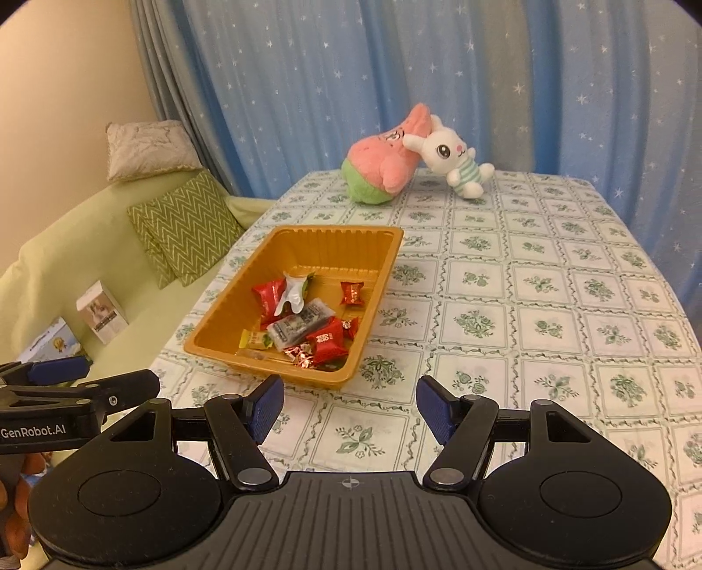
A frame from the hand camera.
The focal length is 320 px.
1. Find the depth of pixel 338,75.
849 mm.
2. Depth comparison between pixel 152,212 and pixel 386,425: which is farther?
Pixel 152,212.
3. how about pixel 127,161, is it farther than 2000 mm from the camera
No.
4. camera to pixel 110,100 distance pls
1048 mm.
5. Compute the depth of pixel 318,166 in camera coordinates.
1141 mm.
